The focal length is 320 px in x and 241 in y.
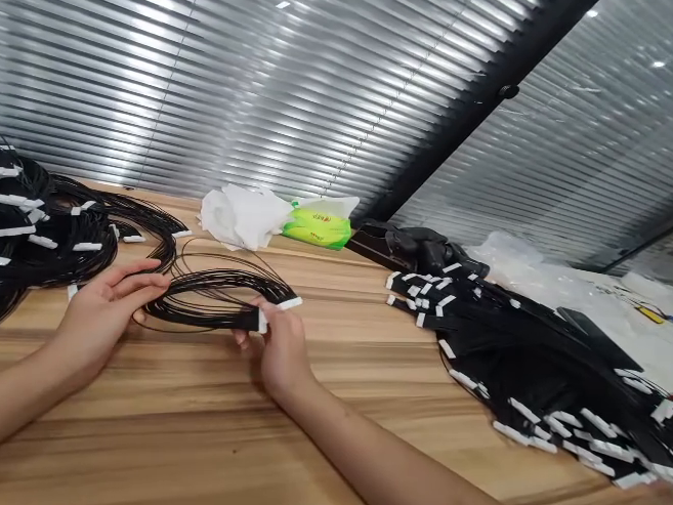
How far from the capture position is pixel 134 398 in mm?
271

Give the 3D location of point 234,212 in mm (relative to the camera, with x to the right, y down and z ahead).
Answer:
(-164, -84, 497)

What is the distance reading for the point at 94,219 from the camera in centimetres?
35.3

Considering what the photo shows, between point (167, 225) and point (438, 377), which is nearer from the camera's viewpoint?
point (167, 225)

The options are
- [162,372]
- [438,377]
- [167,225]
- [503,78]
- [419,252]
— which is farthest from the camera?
[419,252]

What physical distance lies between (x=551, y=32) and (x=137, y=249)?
79.7 centimetres

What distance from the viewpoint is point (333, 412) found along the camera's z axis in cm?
31.3

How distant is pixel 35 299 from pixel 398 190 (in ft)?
2.26

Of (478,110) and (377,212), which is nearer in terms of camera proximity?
(478,110)

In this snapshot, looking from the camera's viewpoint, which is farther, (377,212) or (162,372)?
(377,212)

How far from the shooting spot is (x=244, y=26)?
1.93 meters

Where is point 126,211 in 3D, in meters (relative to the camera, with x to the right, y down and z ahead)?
(-0.317, -0.078, 0.433)

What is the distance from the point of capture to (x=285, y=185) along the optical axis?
5.88 meters

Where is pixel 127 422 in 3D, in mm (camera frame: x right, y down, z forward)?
(-163, 172, 258)

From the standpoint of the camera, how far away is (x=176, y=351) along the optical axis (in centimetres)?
32.4

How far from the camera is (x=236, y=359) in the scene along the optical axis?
0.36m

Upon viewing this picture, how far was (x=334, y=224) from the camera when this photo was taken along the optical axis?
2.092ft

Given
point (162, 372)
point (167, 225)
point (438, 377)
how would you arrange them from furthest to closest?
1. point (438, 377)
2. point (167, 225)
3. point (162, 372)

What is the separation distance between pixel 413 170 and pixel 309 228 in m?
0.31

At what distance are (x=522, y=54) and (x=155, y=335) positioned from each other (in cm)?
79.3

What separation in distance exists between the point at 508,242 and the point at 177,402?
36.66 inches

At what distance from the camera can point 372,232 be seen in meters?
0.69

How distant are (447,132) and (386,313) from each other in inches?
18.63
